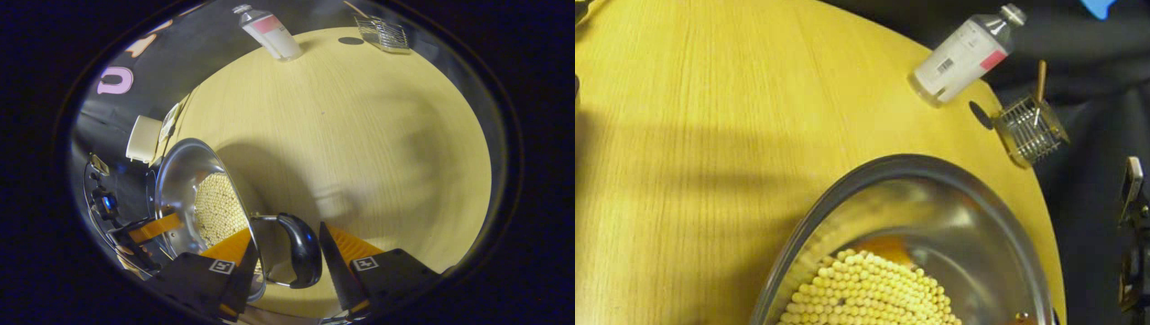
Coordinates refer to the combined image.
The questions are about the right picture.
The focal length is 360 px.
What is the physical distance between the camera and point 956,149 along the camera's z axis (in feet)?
1.371

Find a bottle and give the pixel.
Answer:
[970,51]

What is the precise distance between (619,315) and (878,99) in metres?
0.333

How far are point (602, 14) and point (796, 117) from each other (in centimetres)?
20.4

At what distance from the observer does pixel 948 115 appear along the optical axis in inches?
18.10

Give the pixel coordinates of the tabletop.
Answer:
(676, 161)

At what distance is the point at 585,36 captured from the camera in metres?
0.206

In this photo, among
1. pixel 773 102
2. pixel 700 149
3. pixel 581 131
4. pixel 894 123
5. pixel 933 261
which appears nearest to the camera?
pixel 581 131

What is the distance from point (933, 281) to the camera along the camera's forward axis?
0.247m

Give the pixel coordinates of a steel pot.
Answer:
[985,239]

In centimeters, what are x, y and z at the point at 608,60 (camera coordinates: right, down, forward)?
(-17.3, -9.8, 20.5)

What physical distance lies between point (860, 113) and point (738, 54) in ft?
0.419

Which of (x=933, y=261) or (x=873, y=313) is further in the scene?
(x=933, y=261)

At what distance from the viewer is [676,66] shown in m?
0.238

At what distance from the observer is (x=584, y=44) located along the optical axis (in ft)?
0.658

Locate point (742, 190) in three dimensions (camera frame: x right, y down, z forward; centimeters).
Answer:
(-7.3, 1.9, 20.6)

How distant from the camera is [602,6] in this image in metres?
0.236

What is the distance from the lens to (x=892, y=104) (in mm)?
393

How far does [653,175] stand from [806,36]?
26.9cm

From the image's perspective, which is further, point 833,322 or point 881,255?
point 881,255
